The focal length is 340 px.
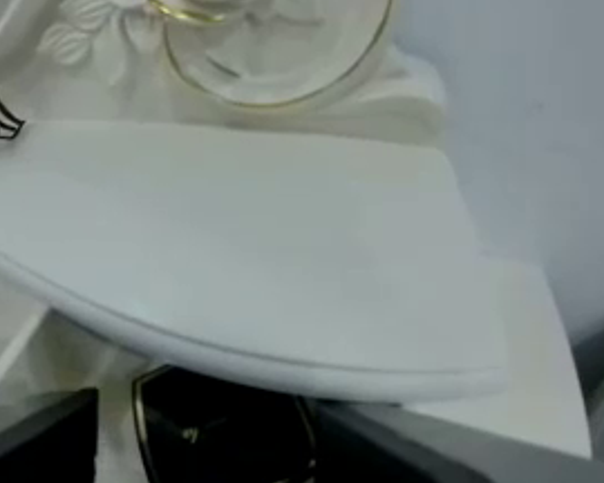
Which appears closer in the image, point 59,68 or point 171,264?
point 171,264

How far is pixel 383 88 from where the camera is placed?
0.160m

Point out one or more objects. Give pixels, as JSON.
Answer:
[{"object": "black compact", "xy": [215, 472]}]

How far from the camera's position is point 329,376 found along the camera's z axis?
3.49 inches

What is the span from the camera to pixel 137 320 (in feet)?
0.303

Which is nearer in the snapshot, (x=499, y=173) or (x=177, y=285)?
(x=177, y=285)

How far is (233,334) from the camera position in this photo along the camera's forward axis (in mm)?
93

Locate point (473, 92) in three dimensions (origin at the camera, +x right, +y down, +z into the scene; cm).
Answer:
(9.9, -8.1, 18.1)

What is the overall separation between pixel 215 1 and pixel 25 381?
0.179 meters

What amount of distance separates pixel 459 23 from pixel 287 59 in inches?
3.68

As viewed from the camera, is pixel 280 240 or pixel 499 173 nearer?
pixel 280 240

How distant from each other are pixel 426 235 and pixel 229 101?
119 mm

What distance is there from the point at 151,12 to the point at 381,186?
0.479 feet

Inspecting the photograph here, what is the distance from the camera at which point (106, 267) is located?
106 mm

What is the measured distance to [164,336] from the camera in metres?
0.091

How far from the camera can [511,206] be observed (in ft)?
0.738

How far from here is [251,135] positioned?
7.18 inches

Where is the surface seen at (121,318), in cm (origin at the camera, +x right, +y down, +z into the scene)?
(-5.4, 2.5, 9.3)
